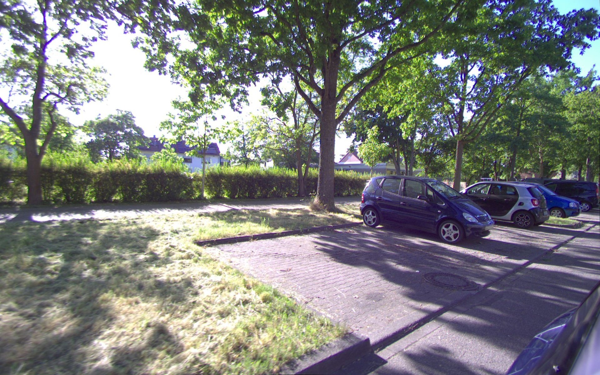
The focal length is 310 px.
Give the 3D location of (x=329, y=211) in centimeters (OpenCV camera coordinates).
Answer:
(128, 101, 1174)

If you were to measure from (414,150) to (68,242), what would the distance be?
31933mm

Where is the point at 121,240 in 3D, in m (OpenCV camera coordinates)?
(-3.45, 1.08, 6.14)

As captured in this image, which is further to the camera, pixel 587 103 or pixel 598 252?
pixel 587 103

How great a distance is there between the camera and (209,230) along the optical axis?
6875 millimetres

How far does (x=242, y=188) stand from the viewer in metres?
18.8

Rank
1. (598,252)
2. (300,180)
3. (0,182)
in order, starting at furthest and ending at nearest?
(300,180) → (0,182) → (598,252)

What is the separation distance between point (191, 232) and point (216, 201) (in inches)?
361

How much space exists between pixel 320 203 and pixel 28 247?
8.83m

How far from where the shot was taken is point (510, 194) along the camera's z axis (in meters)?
11.1

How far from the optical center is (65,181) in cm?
1310

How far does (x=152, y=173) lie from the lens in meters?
15.0

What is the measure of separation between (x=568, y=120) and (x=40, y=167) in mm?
35464

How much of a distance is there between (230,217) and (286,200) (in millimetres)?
8726

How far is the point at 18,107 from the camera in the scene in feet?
39.1

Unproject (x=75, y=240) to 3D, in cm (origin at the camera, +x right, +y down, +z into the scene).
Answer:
(-432, 106, 606)

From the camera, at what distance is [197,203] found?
14.8 m

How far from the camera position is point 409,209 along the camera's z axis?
856 cm

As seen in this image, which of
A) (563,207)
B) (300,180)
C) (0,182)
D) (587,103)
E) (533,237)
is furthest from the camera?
(587,103)

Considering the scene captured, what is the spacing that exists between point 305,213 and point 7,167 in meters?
11.5

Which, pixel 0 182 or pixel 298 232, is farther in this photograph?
pixel 0 182

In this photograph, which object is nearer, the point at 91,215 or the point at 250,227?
the point at 250,227

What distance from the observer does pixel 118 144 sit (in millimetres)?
52809
